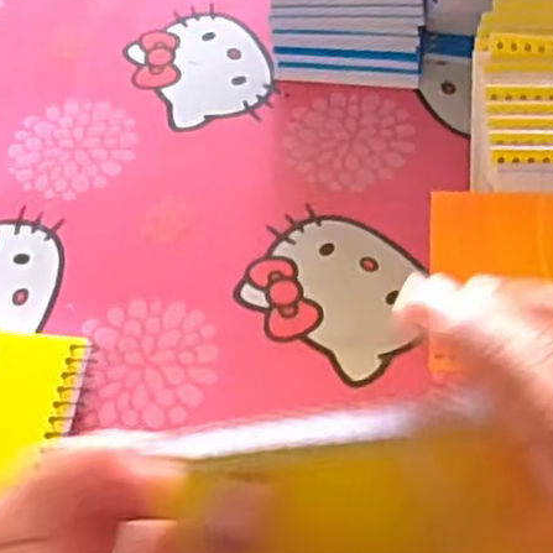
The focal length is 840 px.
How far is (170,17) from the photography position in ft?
1.590

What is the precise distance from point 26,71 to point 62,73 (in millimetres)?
21

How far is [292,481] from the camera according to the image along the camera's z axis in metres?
0.227

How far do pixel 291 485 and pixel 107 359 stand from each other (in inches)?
7.44

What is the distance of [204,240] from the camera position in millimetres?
419

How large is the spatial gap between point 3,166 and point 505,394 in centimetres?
33.6

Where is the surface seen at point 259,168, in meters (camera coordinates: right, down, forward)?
(-0.009, -0.056, 0.433)

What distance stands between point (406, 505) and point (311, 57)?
0.281 m

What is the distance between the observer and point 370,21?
43.4cm

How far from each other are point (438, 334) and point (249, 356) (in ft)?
0.662

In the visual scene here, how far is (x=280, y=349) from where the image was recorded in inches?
15.39

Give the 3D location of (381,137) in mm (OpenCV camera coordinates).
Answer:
(55, -73, 434)

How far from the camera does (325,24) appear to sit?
0.436 m

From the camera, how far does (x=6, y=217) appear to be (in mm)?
435

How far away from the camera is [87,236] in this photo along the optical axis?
42.7 centimetres

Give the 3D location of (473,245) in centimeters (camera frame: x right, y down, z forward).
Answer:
(8.5, -1.4, 36.2)

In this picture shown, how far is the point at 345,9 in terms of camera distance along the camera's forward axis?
431mm

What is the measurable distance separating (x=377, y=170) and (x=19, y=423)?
203 millimetres
